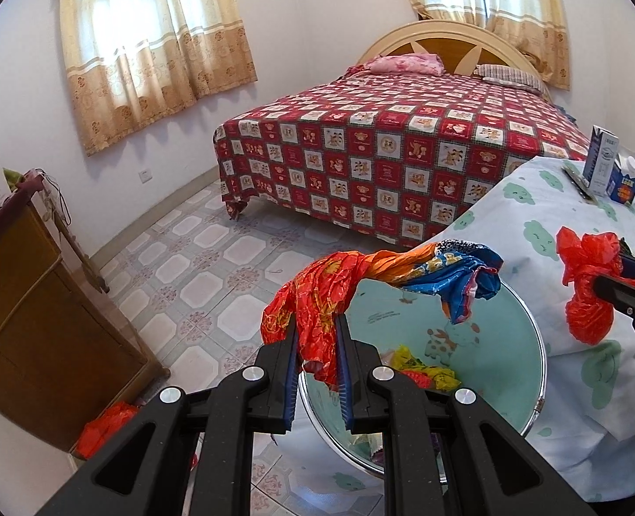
Taking depth into account, what's the distance between point <342, 211> and point <231, 273>? No need to be exact. Answer in a sentence.

Taking depth into account, point <342, 211> and point <231, 273> are 58 centimeters apart.

Checking: how far is point <342, 211> from my camera right now? No need to be exact. Tell me briefly.

In camera coordinates, point <342, 211> has a depth of 103 centimeters.

How much distance separates the camera from point <231, 273>? No need to be exact. Tell me briefly.

Point <231, 273> appears at a camera distance of 121 centimeters.

What's the distance from my viewpoint to point <240, 129>? No need to be exact. Tell me briefly.

Point <240, 129> appears at a camera distance of 106 centimeters.

Give me the difference in range between point <183, 135> and point <135, 162>, the first being farther. No need to be exact. Answer in a sentence.

With point <135, 162> set to zero depth, point <183, 135> sits at 24 centimeters.

Tell me the distance between the camera and point <110, 171>. No need to be exact. Answer in a sentence.

Relative to the camera, point <110, 171> sits at a depth of 133 centimeters.

Depth reading at point <130, 269>? No need to be exact. Answer in a sentence.

From where the picture was taken, point <130, 269> is about 137 centimeters away.

